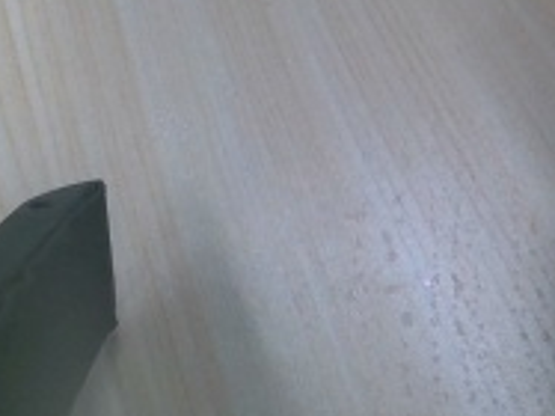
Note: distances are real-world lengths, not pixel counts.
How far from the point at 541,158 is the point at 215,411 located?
7.1cm

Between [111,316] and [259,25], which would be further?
[259,25]

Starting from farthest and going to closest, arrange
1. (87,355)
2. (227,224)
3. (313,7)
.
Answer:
(313,7) > (227,224) > (87,355)

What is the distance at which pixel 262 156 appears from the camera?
12.0 cm

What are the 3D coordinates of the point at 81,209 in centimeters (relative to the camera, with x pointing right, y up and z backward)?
(-2.5, 0.0, -8.3)

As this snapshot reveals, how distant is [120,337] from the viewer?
0.351 ft

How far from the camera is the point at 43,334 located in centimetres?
7.4

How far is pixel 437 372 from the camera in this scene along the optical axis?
100 millimetres

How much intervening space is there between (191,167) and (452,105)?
51 mm

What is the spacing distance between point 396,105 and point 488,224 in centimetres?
2.9

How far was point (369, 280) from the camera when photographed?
107mm

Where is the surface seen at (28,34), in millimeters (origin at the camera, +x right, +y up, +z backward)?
(-53, 38, -139)

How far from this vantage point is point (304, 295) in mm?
107

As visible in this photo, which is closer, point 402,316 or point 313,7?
point 402,316

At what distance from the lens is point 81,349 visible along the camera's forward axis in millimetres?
85

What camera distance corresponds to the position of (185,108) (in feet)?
0.415

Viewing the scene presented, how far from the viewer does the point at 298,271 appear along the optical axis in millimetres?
109

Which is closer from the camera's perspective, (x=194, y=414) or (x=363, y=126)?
(x=194, y=414)

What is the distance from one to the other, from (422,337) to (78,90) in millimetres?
82

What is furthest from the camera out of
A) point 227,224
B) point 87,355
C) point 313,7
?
point 313,7

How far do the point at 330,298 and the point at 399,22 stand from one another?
6.1cm

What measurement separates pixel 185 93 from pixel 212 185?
0.022 metres

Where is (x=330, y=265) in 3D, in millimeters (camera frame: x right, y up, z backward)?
(9, -10, -109)
